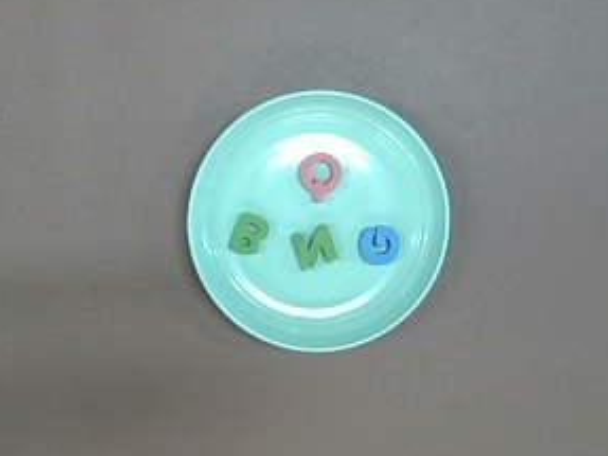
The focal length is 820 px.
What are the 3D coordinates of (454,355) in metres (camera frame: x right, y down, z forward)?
(0.120, 0.102, 0.666)

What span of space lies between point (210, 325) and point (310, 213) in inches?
4.68

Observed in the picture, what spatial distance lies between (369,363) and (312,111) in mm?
205

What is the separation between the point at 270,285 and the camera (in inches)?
25.27

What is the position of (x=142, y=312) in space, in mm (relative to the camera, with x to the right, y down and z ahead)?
(-128, 67, 642)

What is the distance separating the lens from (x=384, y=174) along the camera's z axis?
64.1 cm

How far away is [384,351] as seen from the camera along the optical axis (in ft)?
2.17

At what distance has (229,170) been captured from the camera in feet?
2.06

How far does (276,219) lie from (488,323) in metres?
0.19

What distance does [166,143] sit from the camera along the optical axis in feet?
2.07

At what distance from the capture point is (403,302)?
637 millimetres

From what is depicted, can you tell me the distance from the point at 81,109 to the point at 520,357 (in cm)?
39.8

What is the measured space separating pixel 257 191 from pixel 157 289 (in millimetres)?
110

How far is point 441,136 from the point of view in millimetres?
649

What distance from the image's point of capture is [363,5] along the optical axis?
63.5 cm

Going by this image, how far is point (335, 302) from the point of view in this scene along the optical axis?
2.120 ft

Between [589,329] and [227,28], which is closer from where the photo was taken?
[227,28]

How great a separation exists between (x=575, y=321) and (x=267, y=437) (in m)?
0.26

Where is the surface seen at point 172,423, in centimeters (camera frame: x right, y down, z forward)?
(-10.7, 15.8, 65.3)
